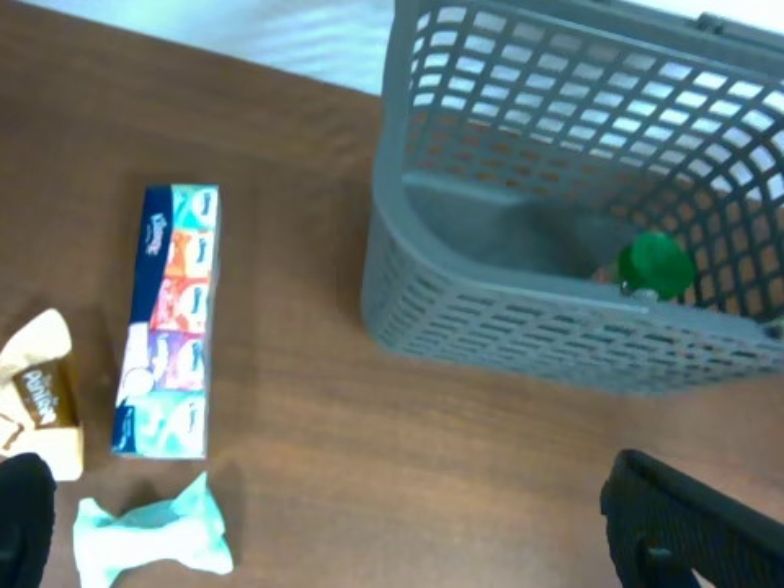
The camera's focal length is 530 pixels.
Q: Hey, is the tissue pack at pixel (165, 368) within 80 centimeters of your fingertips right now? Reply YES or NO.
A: YES
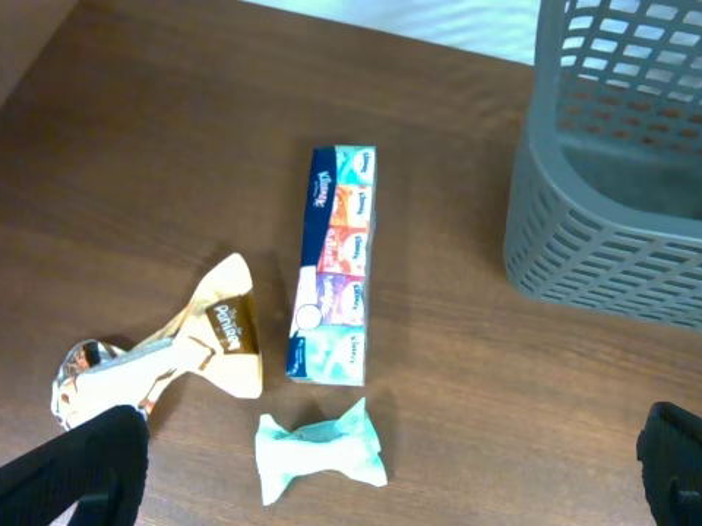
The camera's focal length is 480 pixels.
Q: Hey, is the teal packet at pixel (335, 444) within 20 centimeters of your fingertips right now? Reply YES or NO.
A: NO
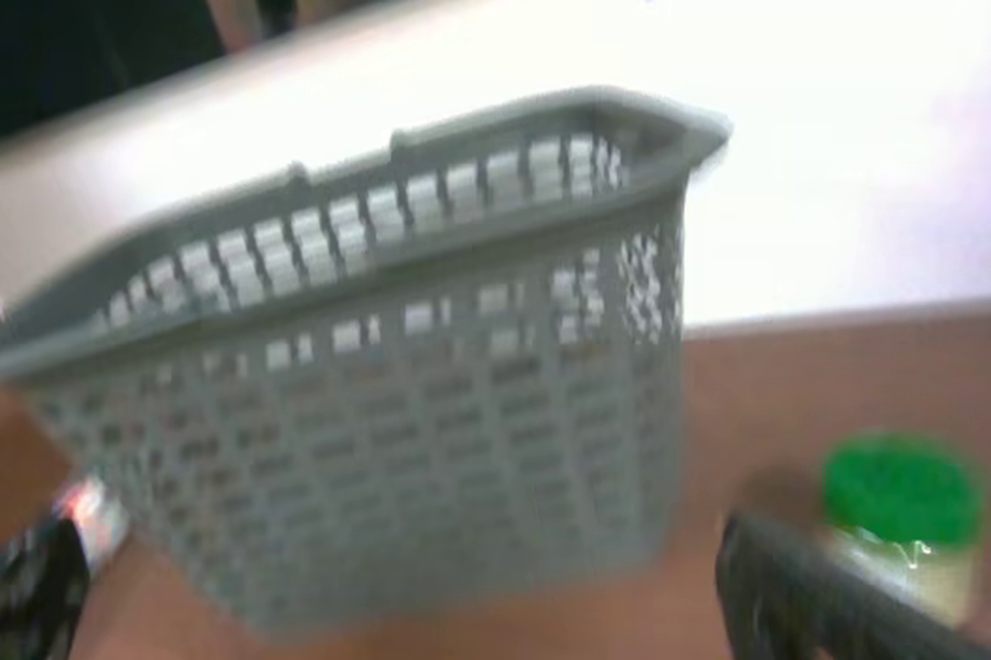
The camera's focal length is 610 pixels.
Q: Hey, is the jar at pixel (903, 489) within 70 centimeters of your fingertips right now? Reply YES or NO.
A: YES
